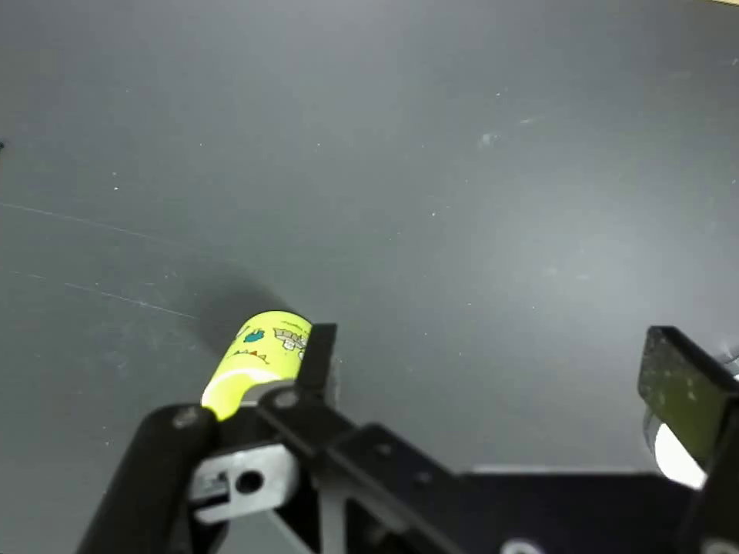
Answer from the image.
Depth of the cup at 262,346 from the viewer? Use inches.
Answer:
Its depth is about 18.0 inches.
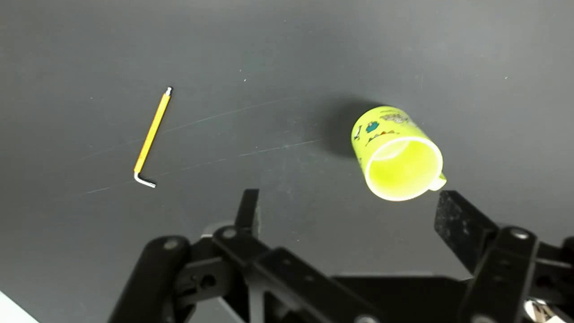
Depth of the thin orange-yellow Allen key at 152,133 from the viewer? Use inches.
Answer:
Its depth is about 17.7 inches.
